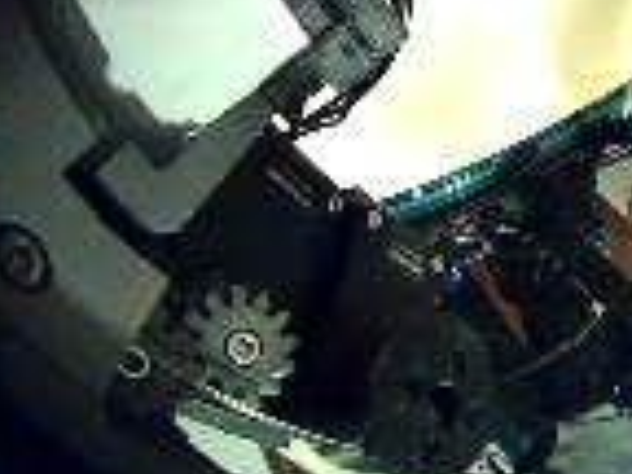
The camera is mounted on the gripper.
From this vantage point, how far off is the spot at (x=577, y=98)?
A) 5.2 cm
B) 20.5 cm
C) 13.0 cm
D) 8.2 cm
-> B
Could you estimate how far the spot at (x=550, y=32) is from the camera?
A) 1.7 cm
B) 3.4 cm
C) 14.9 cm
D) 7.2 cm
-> C
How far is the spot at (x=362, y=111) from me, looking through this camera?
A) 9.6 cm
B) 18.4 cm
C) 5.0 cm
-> B
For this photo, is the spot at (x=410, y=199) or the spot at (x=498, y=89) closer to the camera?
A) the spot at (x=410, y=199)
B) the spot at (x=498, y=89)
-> B
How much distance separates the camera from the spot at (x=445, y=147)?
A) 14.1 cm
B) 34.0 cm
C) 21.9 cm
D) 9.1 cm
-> C
